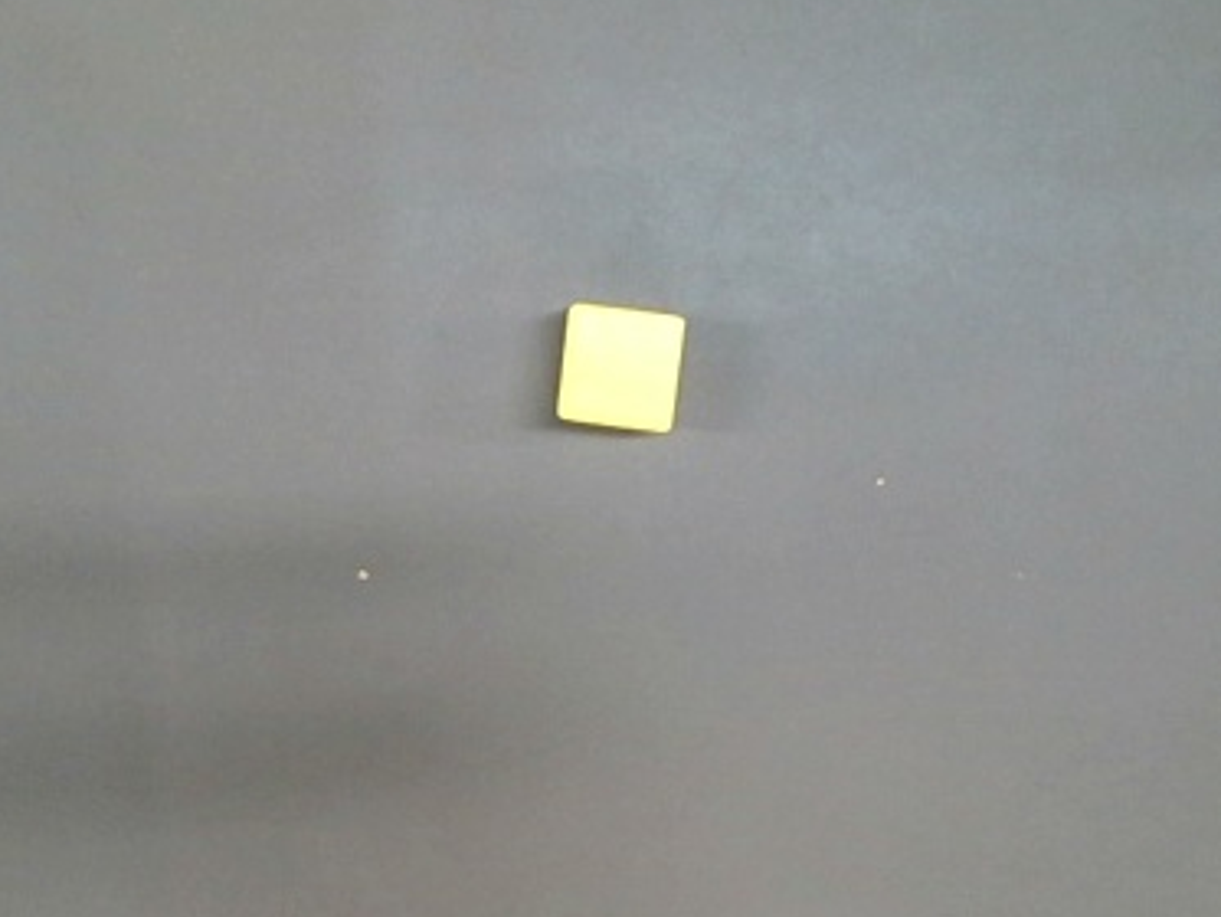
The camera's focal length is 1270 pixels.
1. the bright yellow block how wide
I'd estimate 4.9 centimeters.
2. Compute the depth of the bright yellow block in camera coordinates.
I'd say 54.0 centimeters.
